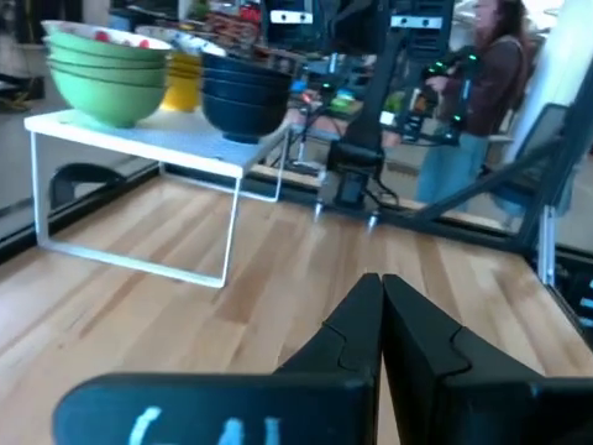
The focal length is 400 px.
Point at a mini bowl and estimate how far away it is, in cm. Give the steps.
Pixel: (257, 94)
Edge pixels: (201, 87), (288, 99)
Apparent span = sqrt((288 - 201)^2 + (99 - 87)^2) = 88 px
Physical span ≈ 10.3 cm
Depth = focal length * physical span / apparent span = 400 * 10.3 / 88 = 46.8 cm
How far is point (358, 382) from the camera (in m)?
0.035
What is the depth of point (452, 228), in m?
0.802
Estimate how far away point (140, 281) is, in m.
0.461
